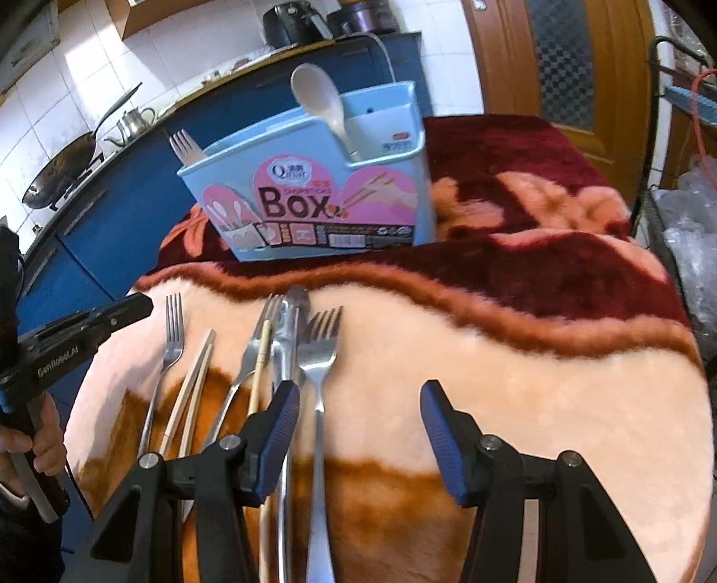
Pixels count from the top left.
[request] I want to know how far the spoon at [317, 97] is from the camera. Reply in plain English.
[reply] Approximately 0.175 m.
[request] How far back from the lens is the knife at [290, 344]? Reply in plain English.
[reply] It's about 0.164 m away.
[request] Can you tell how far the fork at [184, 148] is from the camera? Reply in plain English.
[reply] Maybe 0.202 m.
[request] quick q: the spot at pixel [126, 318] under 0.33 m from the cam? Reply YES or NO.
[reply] YES
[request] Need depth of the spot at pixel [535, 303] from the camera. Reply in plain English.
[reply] The camera is 0.142 m from the spot at pixel [535, 303].
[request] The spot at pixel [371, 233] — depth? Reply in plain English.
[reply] Close to 0.204 m.
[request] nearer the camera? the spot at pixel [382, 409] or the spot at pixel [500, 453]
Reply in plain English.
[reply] The spot at pixel [500, 453] is closer.
